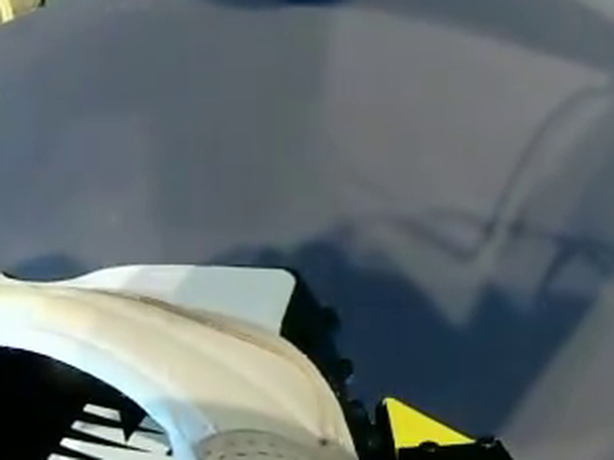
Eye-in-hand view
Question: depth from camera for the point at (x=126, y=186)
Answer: Relative to the camera, the point at (x=126, y=186) sits at a depth of 0.279 m.

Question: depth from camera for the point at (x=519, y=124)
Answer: Relative to the camera, the point at (x=519, y=124) sits at a depth of 0.297 m.

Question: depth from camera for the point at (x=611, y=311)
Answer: Relative to the camera, the point at (x=611, y=311) sits at a depth of 0.274 m.

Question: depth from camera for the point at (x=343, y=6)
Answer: Relative to the camera, the point at (x=343, y=6) sits at a depth of 0.309 m.

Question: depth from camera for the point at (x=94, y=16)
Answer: Relative to the camera, the point at (x=94, y=16) sits at a depth of 0.303 m.

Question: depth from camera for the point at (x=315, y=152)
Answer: Relative to the camera, the point at (x=315, y=152) sits at a depth of 0.287 m.

